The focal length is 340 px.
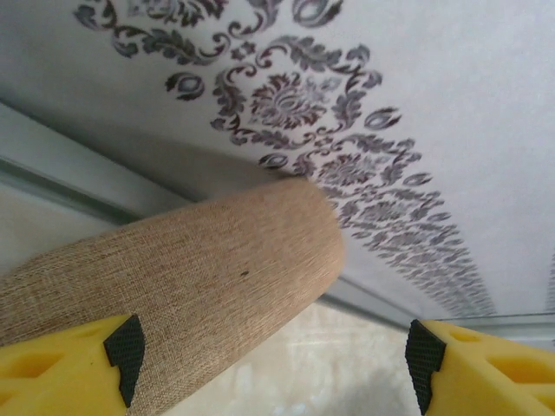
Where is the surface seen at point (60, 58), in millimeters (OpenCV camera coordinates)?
(-71, -51, 113)

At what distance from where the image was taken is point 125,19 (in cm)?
10.2

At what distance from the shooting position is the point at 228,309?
0.123 metres

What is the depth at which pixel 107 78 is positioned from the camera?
121 mm

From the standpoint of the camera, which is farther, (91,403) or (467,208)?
(467,208)

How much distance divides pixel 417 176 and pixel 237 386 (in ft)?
0.470

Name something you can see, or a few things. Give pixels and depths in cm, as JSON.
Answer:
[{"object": "tan fabric case", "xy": [200, 269], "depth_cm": 12.1}]

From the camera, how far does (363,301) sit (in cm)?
36.3

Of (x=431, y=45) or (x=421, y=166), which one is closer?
(x=431, y=45)

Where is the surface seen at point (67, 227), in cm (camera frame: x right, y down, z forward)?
(-7.2, 0.6, 12.0)

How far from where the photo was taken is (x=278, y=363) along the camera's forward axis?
204 millimetres

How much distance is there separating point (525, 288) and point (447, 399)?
42.7 centimetres

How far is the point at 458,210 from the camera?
0.709ft

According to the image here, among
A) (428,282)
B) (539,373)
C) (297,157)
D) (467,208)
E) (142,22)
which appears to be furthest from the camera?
(428,282)

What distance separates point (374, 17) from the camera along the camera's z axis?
0.338ft

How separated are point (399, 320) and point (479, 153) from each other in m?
0.355

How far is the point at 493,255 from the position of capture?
29.7cm

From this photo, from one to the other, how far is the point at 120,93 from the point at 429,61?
11.1 centimetres
